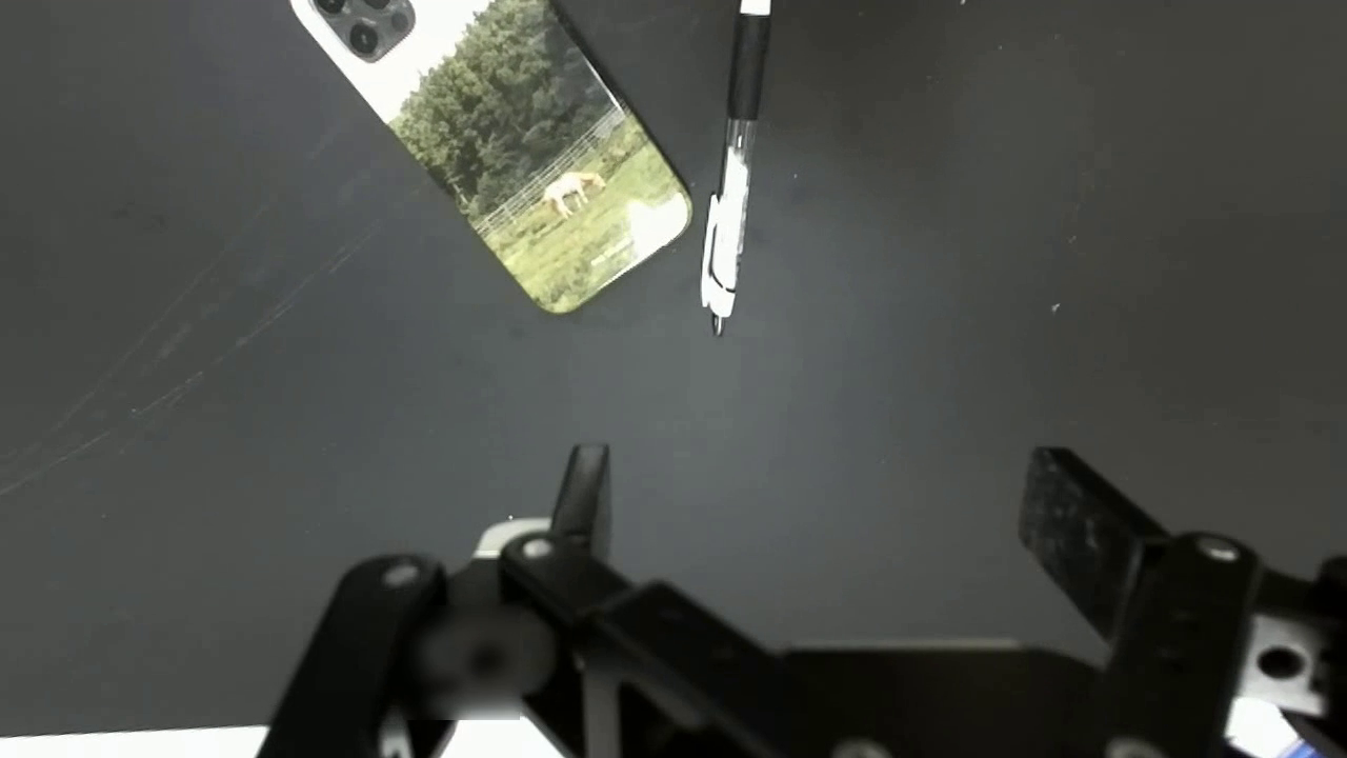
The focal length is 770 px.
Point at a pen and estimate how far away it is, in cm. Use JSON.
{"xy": [734, 194], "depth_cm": 29.6}
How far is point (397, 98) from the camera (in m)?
0.275
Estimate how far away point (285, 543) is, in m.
0.367
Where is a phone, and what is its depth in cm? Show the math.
Pixel: (525, 159)
Edge pixels: (429, 171), (581, 45)
Span in pixels = sqrt((581 - 429)**2 + (171 - 45)**2) = 197 px
True span ~ 7.2 cm
Depth = focal length * true span / span in pixels = 770 * 7.2 / 197 = 28.1 cm
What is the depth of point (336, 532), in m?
0.365
